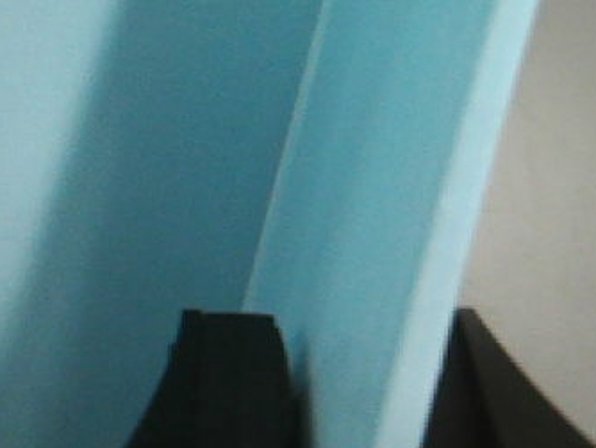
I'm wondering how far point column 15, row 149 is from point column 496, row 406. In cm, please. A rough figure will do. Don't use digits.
thirteen centimetres
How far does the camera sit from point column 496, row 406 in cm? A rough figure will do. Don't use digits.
nine centimetres
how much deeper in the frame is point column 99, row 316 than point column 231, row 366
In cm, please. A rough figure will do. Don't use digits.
eight centimetres
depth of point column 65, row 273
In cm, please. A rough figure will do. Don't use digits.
eighteen centimetres
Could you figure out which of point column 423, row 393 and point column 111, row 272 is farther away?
point column 111, row 272
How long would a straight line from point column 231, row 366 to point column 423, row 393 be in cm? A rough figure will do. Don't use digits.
three centimetres
